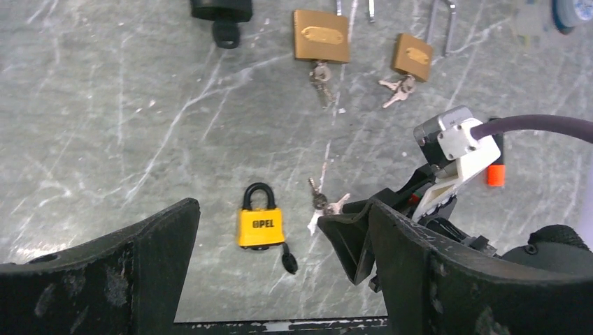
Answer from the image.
- If objects in the photo were listed from top to bottom, which of the black padlock at pixel (225, 36) or the black shackle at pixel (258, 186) would come later?
- The black shackle.
- Sorting the yellow padlock at pixel (260, 234) and the black padlock at pixel (225, 36) by pixel row counted from the top, largest first, which ends up first in the list: the yellow padlock at pixel (260, 234) or the black padlock at pixel (225, 36)?
- The yellow padlock.
